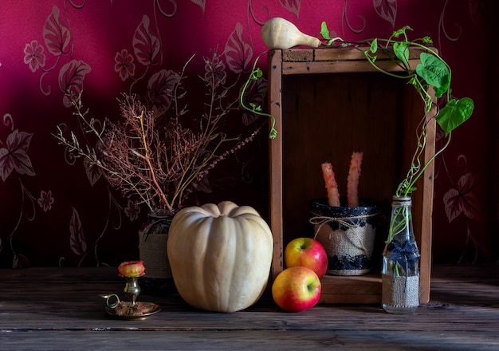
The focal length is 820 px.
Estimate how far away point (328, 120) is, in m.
1.53
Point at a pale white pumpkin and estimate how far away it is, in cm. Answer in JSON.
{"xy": [220, 255], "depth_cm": 126.8}
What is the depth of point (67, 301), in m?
1.36
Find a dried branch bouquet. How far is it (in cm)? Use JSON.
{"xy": [159, 142], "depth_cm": 139.8}
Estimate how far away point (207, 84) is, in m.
1.56
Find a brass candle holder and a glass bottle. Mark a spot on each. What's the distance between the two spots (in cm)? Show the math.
Brass candle holder: at (131, 295), depth ≈ 129.6 cm
Glass bottle: at (400, 262), depth ≈ 130.5 cm
Difference across the image ≈ 43.1 cm
Depth difference = 130.5 − 129.6 = 0.9 cm
Total distance = √(difference across the image² + depth difference²) = √(43.1² + 0.9²) = 43.1 cm
